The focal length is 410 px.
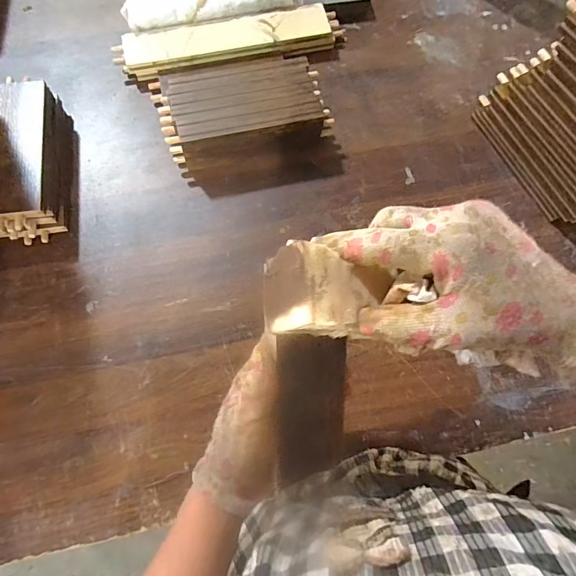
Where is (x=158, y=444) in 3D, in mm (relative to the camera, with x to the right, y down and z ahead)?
(-142, 167, 439)

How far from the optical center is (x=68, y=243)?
48.1 centimetres

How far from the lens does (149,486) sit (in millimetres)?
430

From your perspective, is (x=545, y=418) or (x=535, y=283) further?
(x=545, y=418)

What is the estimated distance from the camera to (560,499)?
47.96 inches

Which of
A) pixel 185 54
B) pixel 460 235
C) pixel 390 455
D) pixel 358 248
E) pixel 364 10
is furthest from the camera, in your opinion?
pixel 364 10

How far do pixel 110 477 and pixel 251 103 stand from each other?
448 millimetres

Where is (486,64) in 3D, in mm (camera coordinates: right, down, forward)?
(283, -323, 597)

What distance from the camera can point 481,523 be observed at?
0.792 ft

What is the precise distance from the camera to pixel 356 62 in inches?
22.73

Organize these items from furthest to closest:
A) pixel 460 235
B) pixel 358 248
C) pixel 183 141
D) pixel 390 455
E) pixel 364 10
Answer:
pixel 364 10 → pixel 183 141 → pixel 390 455 → pixel 358 248 → pixel 460 235

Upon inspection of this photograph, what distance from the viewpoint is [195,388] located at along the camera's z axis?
0.455 m

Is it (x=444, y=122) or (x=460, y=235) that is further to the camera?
(x=444, y=122)

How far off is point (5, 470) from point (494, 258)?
49.4 cm

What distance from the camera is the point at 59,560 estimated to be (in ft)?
3.532

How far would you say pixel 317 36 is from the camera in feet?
1.819

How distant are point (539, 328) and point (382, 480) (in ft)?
0.711

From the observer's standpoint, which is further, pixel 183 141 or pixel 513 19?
pixel 513 19

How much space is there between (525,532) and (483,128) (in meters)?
0.495

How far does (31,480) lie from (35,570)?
926 mm

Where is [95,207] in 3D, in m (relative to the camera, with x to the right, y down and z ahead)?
(-0.243, -0.103, 0.492)

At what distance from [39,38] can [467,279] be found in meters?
0.656

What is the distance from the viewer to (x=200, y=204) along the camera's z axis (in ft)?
1.669
